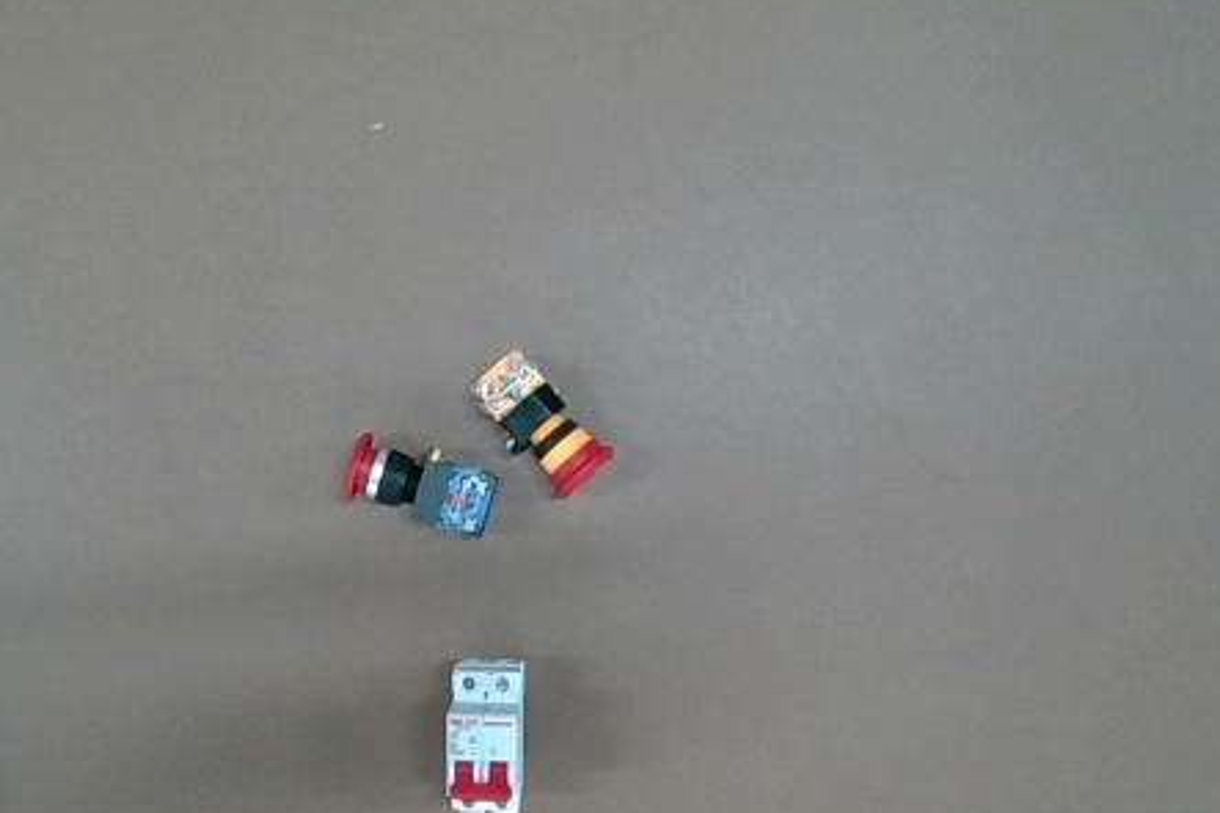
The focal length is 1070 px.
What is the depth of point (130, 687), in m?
0.605
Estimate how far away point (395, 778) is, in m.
0.606
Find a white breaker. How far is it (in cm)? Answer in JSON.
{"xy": [486, 720], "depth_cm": 53.6}
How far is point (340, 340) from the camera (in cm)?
57.7
